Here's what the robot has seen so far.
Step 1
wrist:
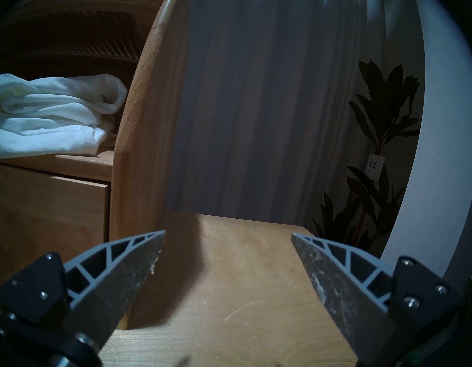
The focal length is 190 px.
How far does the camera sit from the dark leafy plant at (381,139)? Approximately 90.3 centimeters
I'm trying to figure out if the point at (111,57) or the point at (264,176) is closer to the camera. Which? The point at (111,57)
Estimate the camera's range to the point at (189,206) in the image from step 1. Approximately 105.7 centimeters
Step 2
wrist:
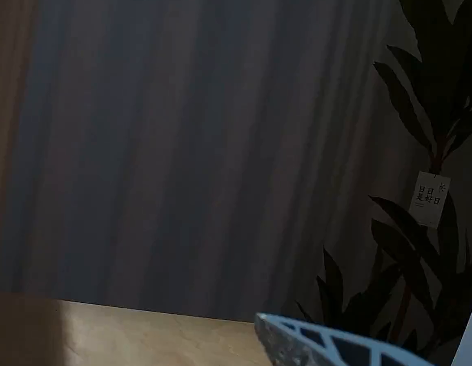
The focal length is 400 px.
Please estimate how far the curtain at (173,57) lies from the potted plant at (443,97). Approximately 66.9 centimeters
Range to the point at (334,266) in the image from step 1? Approximately 7.0 centimeters
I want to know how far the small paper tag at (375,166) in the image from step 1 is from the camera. Approximately 90.7 centimeters
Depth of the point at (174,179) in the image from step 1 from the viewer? Approximately 101.5 centimeters
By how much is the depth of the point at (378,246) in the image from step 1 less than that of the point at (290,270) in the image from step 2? 34.2 centimeters
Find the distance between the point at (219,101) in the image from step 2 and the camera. Approximately 109.5 centimeters
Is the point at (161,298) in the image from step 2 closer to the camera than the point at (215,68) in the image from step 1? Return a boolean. False
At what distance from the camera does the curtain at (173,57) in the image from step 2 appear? Approximately 103.2 centimeters
